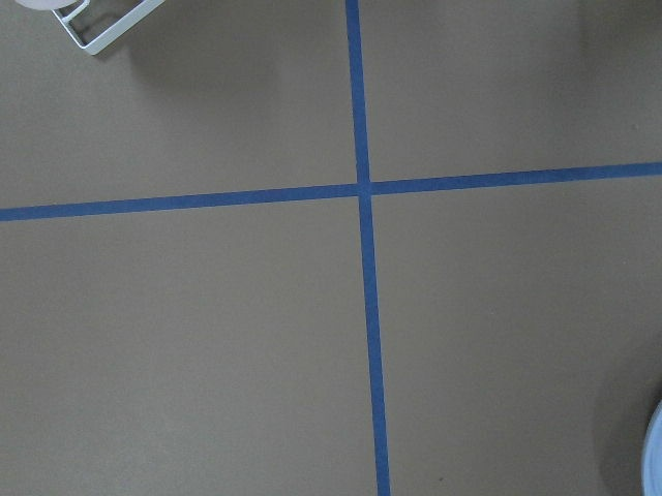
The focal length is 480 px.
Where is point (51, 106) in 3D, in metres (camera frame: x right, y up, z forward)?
(-0.220, 0.113, 0.377)

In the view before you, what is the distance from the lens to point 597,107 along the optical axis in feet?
1.183

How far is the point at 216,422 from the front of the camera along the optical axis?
0.380 metres

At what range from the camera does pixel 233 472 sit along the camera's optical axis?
1.248 feet

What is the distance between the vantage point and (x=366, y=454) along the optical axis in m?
0.375

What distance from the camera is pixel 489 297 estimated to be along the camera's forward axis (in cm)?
36.8

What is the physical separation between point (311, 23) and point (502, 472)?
37.6 centimetres

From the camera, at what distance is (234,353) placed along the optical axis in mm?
377

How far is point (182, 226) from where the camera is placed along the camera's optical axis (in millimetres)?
376

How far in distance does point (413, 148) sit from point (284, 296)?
0.150 meters

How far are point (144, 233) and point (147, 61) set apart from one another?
0.437ft

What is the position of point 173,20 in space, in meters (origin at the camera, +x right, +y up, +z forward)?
(-0.122, 0.178, 0.371)

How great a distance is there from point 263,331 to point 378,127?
181 mm

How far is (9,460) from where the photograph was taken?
38.8 cm

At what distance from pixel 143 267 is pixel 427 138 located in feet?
0.794

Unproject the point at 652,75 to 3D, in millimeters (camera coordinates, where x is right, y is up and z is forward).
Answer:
(240, 131, 358)

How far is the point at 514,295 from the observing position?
0.368m

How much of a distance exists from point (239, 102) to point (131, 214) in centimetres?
12.1
